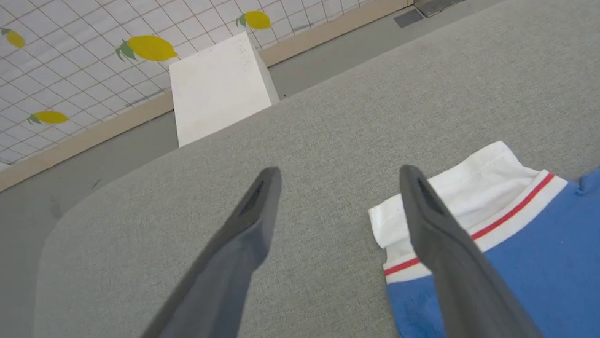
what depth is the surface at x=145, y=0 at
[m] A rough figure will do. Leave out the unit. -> 0.64
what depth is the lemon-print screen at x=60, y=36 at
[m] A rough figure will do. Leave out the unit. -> 0.65
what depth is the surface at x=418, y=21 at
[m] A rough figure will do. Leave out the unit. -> 0.82
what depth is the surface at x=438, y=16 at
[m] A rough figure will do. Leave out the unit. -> 0.80
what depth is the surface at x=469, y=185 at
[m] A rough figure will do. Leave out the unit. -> 0.24
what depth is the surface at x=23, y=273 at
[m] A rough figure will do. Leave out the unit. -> 0.86
